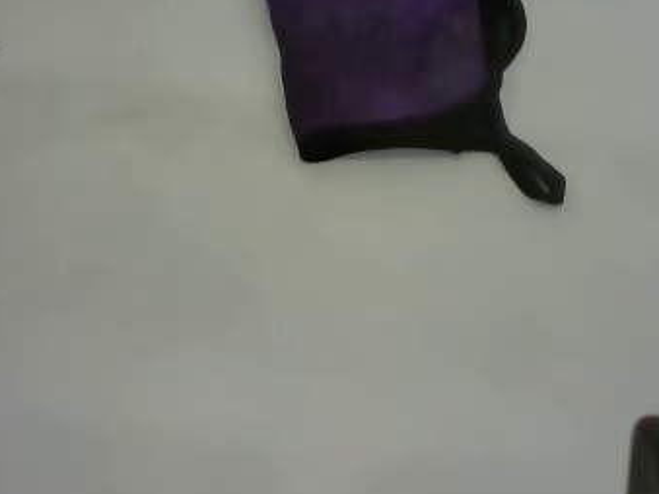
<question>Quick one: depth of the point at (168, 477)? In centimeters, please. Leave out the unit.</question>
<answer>48.0</answer>
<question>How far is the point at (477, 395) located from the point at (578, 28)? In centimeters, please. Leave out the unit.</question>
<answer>19.8</answer>
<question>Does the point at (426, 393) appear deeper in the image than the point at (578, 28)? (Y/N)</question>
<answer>N</answer>
